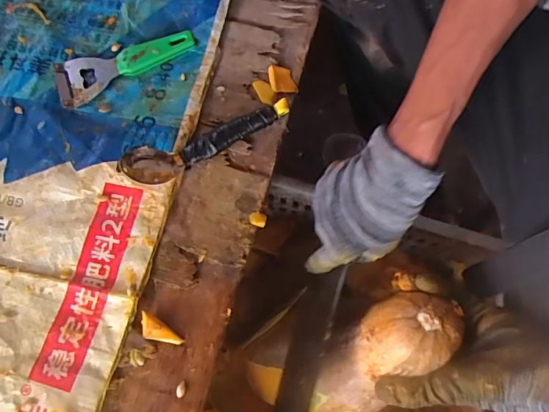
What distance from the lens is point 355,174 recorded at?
377 mm

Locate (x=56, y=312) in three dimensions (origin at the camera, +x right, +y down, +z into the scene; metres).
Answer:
(-0.193, 0.094, 0.394)

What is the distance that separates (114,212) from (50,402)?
0.549 feet

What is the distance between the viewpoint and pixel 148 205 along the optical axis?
41.9 centimetres

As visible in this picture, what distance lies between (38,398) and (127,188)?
0.632 ft

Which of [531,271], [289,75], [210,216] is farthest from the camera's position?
[289,75]

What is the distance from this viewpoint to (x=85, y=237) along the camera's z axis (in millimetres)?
413

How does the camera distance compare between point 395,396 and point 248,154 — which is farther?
point 248,154

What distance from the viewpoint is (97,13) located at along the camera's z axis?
495 millimetres

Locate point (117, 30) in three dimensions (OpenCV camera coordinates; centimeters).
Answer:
(-17.0, -19.1, 48.4)

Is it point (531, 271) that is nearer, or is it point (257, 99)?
point (531, 271)

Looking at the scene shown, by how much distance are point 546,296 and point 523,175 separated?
9.6cm

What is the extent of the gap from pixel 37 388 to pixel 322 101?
67.4 centimetres

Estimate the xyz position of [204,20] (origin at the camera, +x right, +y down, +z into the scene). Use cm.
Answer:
(-7.5, -19.9, 47.9)

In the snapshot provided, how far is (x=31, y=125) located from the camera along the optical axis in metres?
0.453

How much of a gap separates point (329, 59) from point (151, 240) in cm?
55.7

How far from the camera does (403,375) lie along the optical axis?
36.7 centimetres

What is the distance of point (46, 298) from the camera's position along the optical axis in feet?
1.304

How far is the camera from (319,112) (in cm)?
84.9

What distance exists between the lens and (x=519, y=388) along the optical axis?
12.45 inches

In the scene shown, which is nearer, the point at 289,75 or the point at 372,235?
the point at 372,235

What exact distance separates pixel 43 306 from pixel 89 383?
0.081 meters

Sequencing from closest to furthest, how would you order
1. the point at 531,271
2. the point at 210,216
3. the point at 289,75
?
the point at 531,271
the point at 210,216
the point at 289,75
